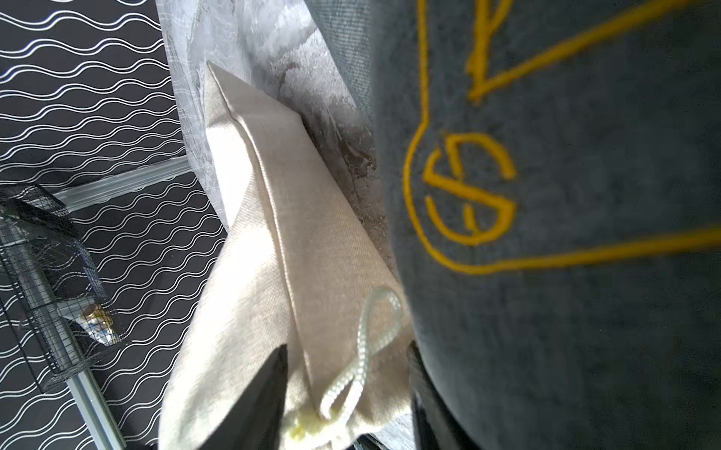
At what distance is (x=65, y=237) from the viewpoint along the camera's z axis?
1.775ft

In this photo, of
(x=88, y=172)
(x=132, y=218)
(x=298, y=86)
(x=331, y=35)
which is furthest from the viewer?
(x=132, y=218)

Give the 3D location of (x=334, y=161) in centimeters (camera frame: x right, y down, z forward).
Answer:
(-1.2, -4.2, 19.2)

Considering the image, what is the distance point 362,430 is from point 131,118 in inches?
28.93

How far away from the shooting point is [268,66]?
0.680ft

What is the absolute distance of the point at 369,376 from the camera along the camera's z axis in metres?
0.097

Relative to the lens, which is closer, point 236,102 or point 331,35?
point 331,35

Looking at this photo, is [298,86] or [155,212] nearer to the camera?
[298,86]

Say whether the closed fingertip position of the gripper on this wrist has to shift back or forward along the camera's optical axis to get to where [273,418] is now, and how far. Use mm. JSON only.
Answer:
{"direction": "back", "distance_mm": 24}

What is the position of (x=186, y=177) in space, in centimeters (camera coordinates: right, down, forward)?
(-50.0, -12.3, 77.6)

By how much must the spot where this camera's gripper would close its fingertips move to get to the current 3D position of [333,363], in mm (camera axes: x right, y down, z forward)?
(-7, 3, 6)

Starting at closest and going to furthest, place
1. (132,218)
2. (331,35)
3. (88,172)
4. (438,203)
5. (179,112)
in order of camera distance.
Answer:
(438,203), (331,35), (179,112), (88,172), (132,218)

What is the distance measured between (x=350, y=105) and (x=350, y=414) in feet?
0.483

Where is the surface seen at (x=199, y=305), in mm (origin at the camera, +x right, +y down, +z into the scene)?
(-75, 40, 126)

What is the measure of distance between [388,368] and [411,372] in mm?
18

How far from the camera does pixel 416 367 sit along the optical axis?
3.04 inches

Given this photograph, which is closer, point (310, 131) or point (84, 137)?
point (310, 131)

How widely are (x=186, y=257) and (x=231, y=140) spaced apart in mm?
690

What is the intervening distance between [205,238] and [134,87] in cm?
38.4

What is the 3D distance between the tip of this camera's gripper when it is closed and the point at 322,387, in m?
0.014

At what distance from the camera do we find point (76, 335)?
57.1 centimetres

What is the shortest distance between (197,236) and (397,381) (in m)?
0.791

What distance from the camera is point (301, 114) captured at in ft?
0.654

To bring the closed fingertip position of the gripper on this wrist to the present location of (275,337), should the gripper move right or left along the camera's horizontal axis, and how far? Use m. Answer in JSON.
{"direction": "left", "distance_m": 0.033}

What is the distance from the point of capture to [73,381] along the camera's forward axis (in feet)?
1.744

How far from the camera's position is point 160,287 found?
0.666 metres

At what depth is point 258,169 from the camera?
139mm
